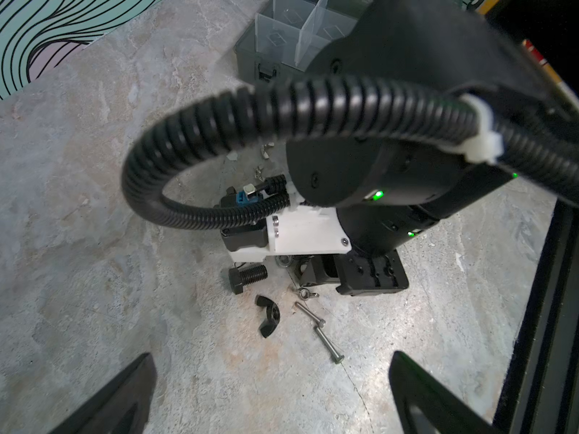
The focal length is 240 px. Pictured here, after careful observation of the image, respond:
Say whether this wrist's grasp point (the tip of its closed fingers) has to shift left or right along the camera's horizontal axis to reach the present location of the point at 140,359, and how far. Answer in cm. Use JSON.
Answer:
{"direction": "left", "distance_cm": 4.8}

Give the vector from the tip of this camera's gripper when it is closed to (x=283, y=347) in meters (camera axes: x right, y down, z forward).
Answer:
(-0.001, 0.076, 0.159)

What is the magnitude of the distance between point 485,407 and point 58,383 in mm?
423

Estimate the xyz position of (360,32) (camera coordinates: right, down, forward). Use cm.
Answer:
(2.6, -6.3, 9.2)

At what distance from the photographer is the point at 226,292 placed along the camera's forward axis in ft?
0.88

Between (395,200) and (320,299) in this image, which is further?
(320,299)

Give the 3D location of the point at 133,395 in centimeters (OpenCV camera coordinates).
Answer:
(-5.0, 5.4, 7.4)

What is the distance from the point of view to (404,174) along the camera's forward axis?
8.9cm

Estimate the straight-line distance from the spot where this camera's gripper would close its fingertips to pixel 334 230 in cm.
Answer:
10.8

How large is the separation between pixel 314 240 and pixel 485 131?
0.12m

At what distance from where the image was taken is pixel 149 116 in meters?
0.34

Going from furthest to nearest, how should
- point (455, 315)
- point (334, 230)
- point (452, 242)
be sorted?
point (452, 242) > point (455, 315) > point (334, 230)

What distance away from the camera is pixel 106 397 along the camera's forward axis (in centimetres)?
6.6

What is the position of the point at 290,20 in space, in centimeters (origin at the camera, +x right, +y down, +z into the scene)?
(0.0, -30.7, 41.2)

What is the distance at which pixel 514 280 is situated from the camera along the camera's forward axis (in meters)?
0.31

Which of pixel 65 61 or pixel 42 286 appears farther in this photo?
pixel 65 61

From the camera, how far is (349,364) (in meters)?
0.26

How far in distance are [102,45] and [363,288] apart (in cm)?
51.4

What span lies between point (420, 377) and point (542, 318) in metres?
0.34

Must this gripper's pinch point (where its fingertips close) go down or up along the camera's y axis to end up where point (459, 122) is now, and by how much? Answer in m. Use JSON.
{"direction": "up", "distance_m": 0.074}

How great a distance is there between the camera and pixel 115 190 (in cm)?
29.5

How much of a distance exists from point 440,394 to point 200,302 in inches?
9.36

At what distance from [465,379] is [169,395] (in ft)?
0.99

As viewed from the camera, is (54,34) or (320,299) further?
(54,34)

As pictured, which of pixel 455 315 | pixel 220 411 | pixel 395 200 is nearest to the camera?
pixel 395 200

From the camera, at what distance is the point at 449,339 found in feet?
0.91

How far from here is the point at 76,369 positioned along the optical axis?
22.3cm
